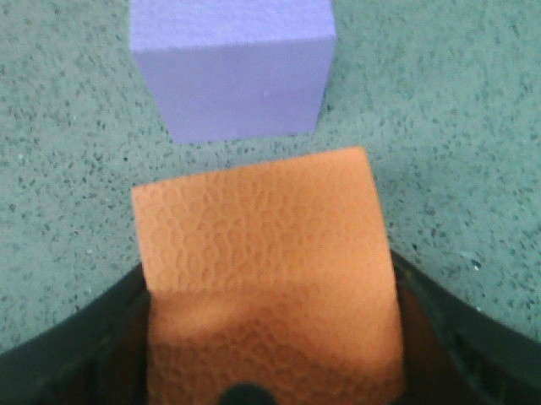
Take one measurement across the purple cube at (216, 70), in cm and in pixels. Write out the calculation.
Real size ≈ 5.7 cm
Edges: (140, 70), (328, 70)
Size in the image = 328 - 140 = 188 px
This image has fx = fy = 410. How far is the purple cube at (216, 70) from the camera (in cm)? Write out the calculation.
Distance = focal length × real size / size in the image = 410 × 5.7 / 188 = 12.4 cm
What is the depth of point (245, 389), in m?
0.08
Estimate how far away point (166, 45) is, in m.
0.12
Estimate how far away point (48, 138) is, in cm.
17.3
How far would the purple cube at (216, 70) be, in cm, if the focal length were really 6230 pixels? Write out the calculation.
Distance = focal length × real size / size in the image = 6230 × 5.7 / 188 = 188.9 cm
